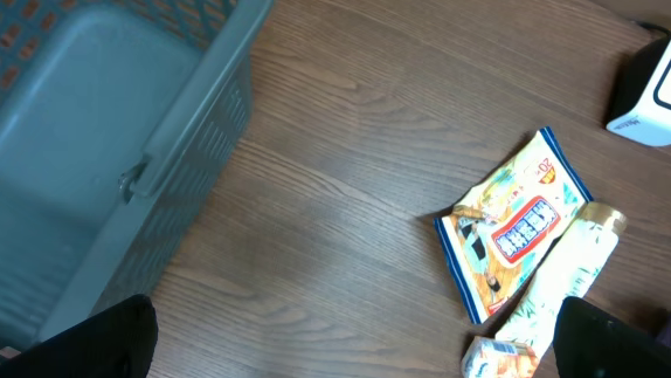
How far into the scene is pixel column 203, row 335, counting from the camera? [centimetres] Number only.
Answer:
44.5
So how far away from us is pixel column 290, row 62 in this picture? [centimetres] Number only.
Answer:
47.4
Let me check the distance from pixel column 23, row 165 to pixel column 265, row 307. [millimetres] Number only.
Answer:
304
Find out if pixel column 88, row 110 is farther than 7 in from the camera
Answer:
Yes.
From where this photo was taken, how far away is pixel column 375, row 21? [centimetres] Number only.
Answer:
48.6
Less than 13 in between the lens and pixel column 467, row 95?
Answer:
No.
